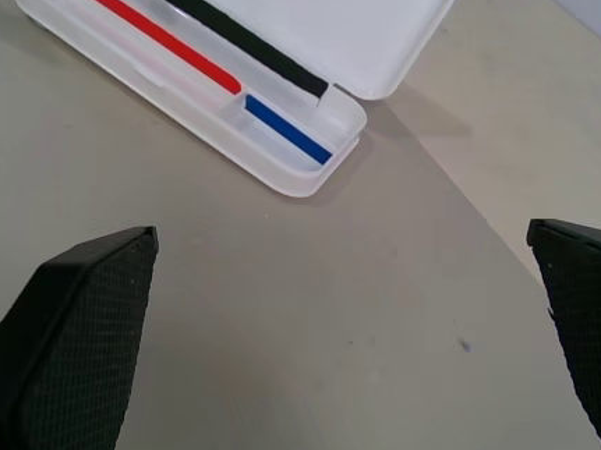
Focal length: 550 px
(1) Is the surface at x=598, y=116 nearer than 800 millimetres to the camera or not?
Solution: Yes.
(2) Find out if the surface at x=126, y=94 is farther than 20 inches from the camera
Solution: No.
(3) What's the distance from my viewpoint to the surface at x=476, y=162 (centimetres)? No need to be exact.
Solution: 38 centimetres.
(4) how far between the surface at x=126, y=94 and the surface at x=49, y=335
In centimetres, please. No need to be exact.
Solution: 25 centimetres.
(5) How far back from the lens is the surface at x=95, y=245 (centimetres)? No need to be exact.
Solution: 8 centimetres.
